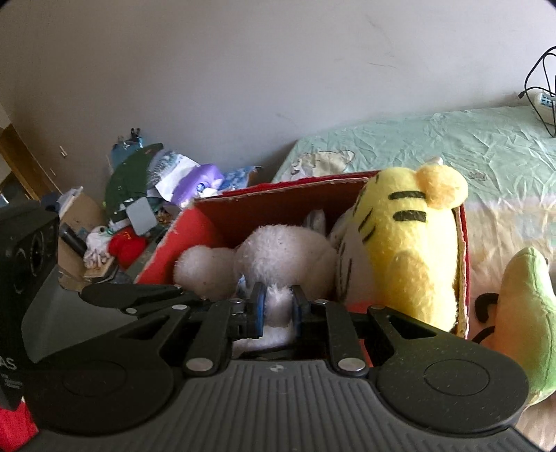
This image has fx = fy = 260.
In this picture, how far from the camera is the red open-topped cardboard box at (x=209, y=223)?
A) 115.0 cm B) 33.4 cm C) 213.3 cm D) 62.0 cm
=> B
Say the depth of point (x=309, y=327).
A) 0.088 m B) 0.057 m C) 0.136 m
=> A
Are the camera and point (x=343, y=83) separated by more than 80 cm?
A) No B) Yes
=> A
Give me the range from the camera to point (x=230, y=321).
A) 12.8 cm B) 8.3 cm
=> B
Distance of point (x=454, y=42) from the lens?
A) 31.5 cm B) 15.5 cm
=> A
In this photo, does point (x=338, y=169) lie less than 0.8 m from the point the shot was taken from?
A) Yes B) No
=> A
